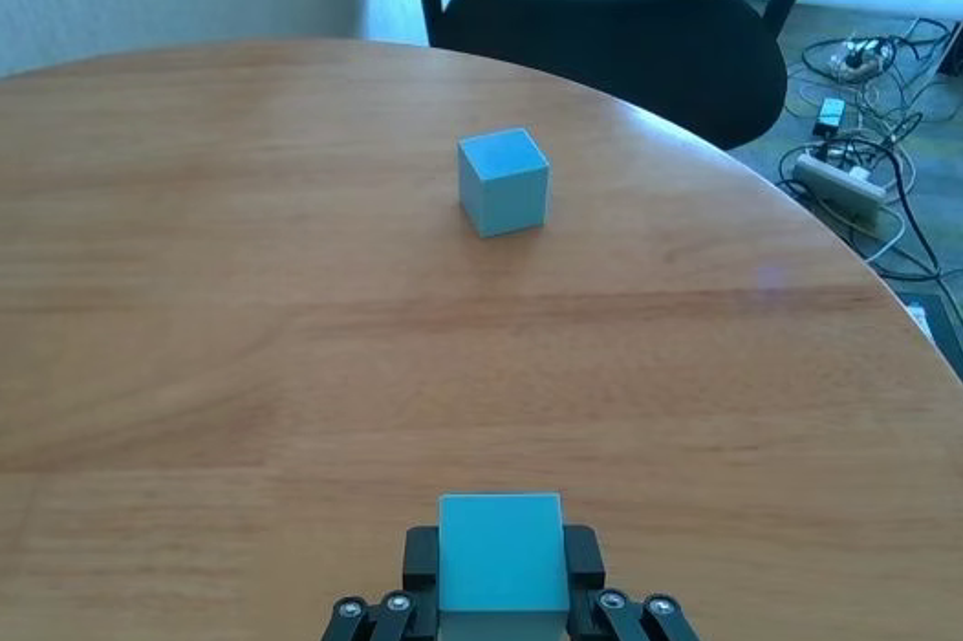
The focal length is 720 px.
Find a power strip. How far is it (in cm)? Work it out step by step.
Location: (854, 195)
Edge pixels: (794, 169), (879, 208)
Span in pixels = sqrt((879 - 794)**2 + (208 - 169)**2) = 94 px
Real span ~ 18.0 cm
Distance = focal length * real span / span in pixels = 720 * 18.0 / 94 = 137.9 cm
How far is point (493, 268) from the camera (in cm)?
29.6
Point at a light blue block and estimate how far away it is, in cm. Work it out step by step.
Location: (504, 171)
Edge pixels: (495, 132), (513, 231)
Span in pixels = sqrt((513 - 495)**2 + (231 - 132)**2) = 101 px
Real span ~ 4.2 cm
Distance = focal length * real span / span in pixels = 720 * 4.2 / 101 = 29.9 cm
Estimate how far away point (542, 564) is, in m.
0.160
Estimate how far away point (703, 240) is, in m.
0.304
